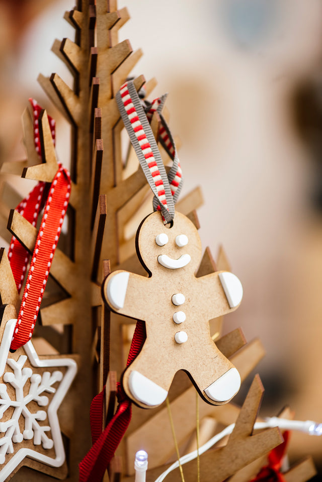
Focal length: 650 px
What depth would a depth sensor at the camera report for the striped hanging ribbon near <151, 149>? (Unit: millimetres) Approximately 277 millimeters
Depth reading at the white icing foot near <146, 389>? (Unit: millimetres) Approximately 244 millimeters
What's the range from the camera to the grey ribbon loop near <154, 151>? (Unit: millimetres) Approximately 277 millimeters
